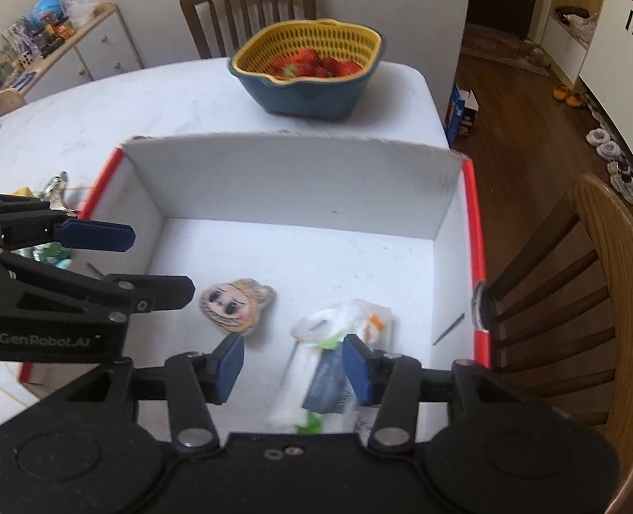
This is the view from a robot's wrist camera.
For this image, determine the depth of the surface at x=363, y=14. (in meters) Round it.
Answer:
0.94m
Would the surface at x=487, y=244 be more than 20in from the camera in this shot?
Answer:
Yep
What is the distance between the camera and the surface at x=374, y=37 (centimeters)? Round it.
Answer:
36cm
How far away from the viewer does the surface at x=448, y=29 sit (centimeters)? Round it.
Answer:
94cm
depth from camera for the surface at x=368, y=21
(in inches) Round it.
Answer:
38in
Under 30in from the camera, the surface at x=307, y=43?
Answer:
Yep
